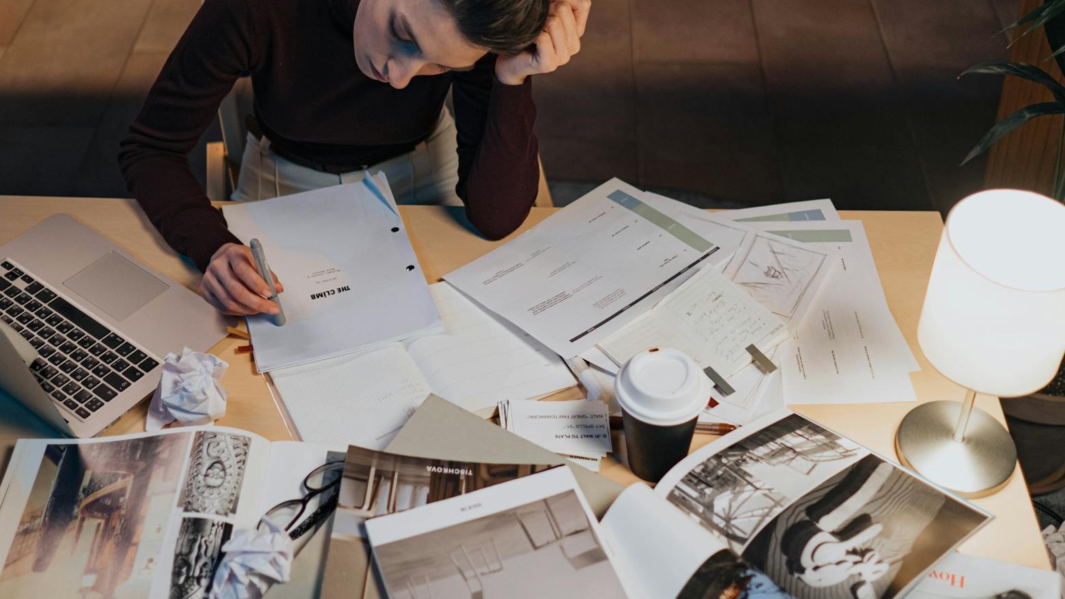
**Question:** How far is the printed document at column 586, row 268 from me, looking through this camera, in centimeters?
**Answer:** roughly 217.5 cm

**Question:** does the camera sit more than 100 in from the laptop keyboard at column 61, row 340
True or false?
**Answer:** false

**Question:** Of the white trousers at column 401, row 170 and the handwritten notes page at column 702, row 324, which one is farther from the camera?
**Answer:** the white trousers

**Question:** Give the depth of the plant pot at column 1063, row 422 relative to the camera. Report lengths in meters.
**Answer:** roughly 2.528 m

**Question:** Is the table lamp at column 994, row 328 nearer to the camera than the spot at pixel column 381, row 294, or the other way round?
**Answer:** the table lamp at column 994, row 328

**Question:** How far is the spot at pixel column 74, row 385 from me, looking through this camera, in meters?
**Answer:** roughly 2.023 m

